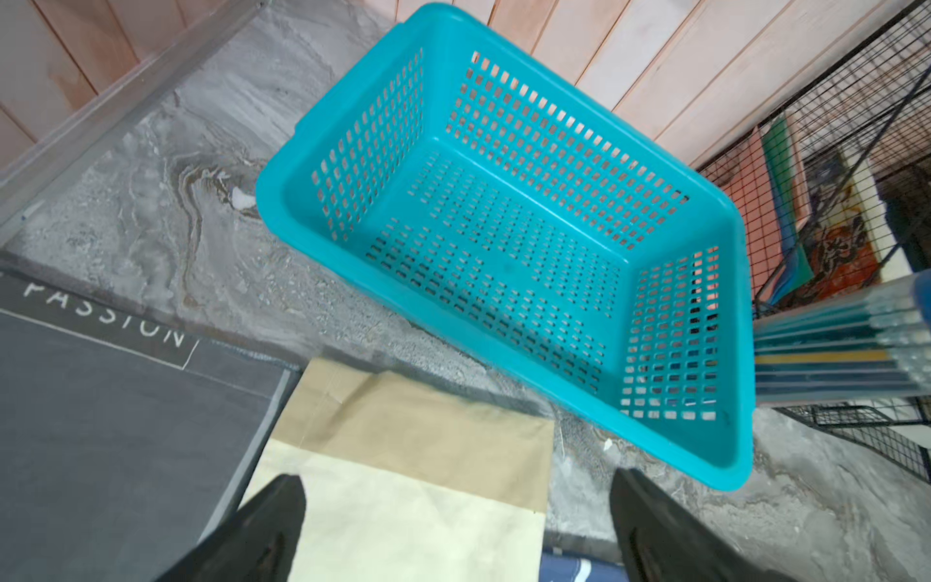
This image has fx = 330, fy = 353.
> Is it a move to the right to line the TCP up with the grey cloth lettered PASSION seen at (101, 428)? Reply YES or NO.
NO.
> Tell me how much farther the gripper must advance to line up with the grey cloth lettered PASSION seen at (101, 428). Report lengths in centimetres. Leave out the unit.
7.8
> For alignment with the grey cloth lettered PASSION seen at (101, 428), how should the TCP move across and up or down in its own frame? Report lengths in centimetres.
left by 21.4, down by 6.6
